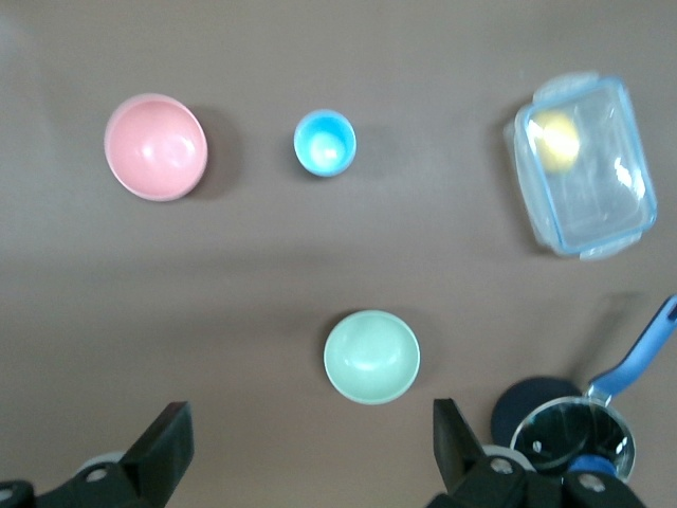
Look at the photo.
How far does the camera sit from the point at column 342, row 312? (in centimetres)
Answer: 62.0 centimetres
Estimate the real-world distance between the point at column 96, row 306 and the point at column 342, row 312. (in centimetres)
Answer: 37.6 centimetres
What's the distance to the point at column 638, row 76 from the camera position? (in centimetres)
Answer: 56.6 centimetres
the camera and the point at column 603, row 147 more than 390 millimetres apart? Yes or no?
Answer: yes
